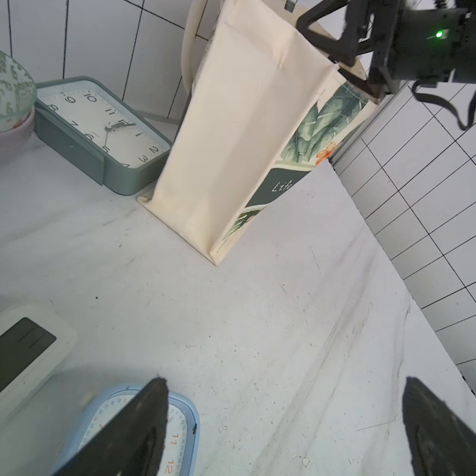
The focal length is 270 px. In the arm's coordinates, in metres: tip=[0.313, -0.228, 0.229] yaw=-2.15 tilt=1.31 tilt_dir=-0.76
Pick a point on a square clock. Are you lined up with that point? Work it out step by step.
Square clock: pixel (99, 133)
Where the gripper would land if lowered straight down: (132, 463)
Error right in the image ≈ -0.153 m
Error up in the image ≈ 0.280 m
Image right, in the arm's axes = (cos(yaw), sin(yaw)) = (cos(-2.15), sin(-2.15)) = (-0.547, -0.837)
Image up, in the arm's axes = (-sin(yaw), cos(yaw)) = (0.837, -0.547)
Move = error right × image right + error up × image up = -0.153 × (-0.547, -0.837) + 0.280 × (0.837, -0.547) = (0.318, -0.025) m
Target = tip + move = (0.313, -0.228) + (0.318, -0.025) = (0.631, -0.253) m
Distance to move = √(0.318² + (-0.025)²) = 0.319 m
Lined up (within 0.02 m)? 0.319 ≥ 0.02, so no
